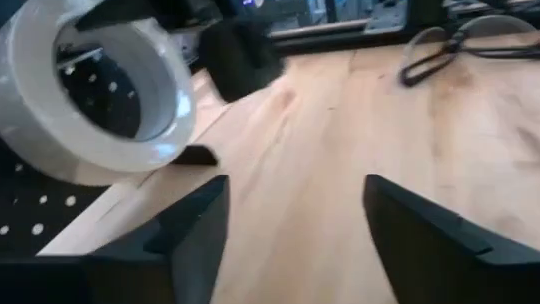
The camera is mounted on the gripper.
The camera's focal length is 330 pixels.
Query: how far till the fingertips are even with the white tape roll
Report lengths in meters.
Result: 0.045
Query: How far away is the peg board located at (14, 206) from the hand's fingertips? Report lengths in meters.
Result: 0.185
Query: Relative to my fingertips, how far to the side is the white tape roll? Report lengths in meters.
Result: left: 0.110
